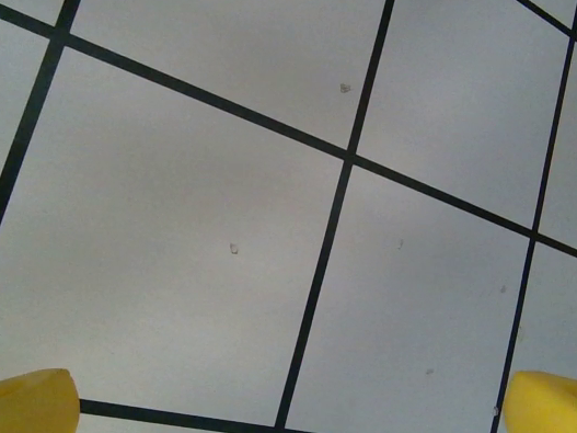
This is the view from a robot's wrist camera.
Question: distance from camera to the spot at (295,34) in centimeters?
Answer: 15.4

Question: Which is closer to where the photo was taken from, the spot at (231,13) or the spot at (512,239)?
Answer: spot at (231,13)

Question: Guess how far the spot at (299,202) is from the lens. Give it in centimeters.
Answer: 15.1

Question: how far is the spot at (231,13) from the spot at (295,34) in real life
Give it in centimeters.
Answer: 2.3

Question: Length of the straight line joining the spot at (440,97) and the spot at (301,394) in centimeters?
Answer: 12.8

